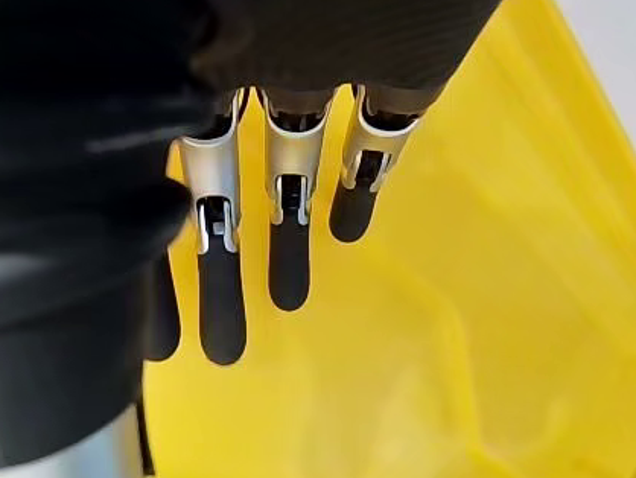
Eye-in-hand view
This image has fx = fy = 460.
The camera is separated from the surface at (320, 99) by one hundred seven millimetres.
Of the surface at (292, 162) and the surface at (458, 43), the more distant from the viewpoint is the surface at (292, 162).
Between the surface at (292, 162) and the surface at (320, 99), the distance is twenty-six millimetres.
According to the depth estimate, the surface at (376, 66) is seventy-eight millimetres from the camera.
